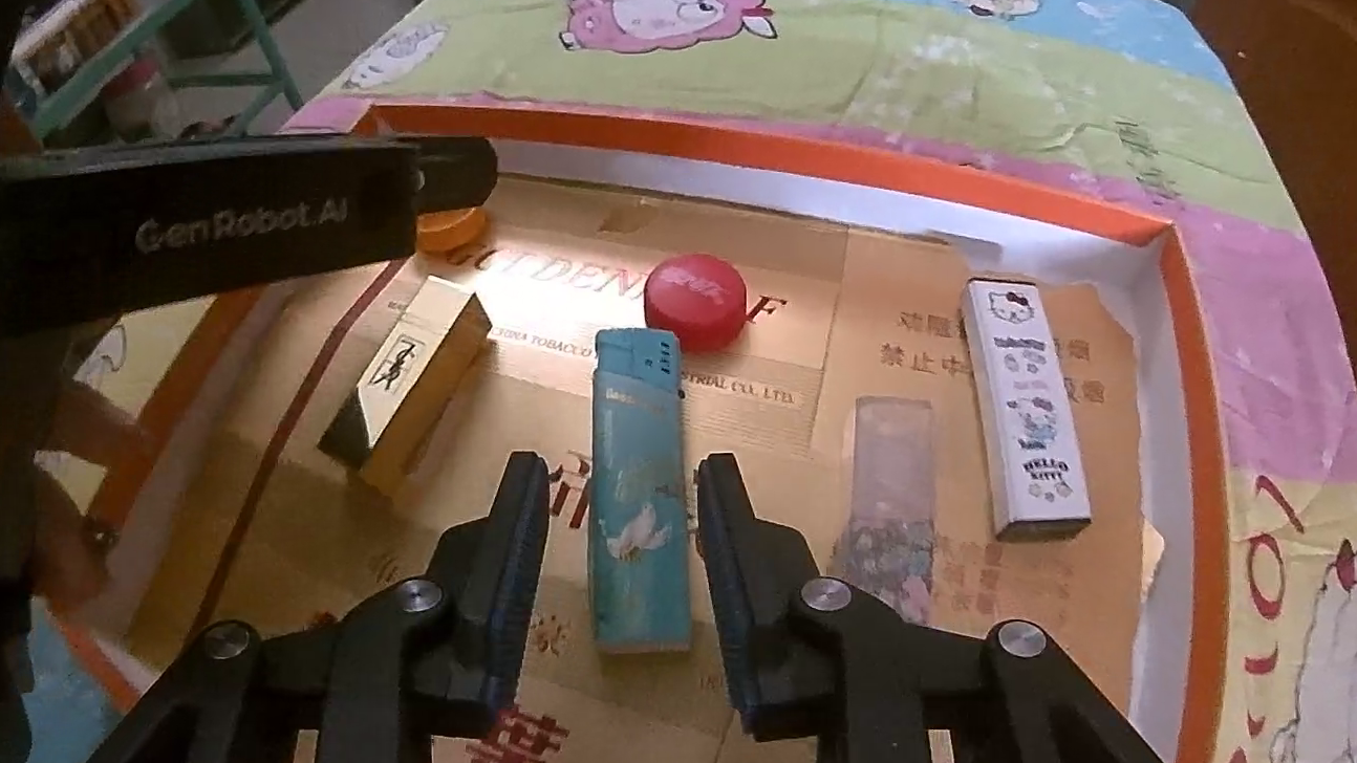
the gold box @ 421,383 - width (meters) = 0.024
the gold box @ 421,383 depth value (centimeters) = 16.6
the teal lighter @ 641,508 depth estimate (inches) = 5.7
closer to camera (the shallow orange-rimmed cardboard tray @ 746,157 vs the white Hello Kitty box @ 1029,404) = white Hello Kitty box
